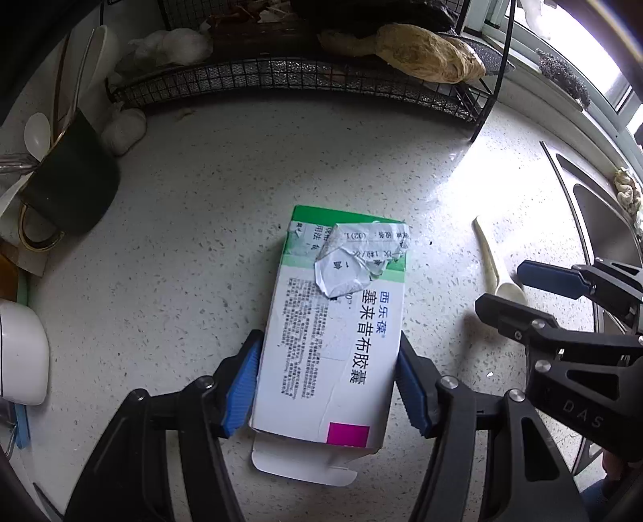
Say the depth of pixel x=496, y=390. 0.106 meters
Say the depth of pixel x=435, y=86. 0.139 meters
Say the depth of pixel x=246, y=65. 0.136 meters
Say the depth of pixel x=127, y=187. 0.148 meters
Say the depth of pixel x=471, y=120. 0.154 meters
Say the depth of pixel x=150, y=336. 0.112 meters
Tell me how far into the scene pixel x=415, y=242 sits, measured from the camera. 0.135 meters
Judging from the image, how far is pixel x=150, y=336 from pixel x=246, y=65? 0.207 meters
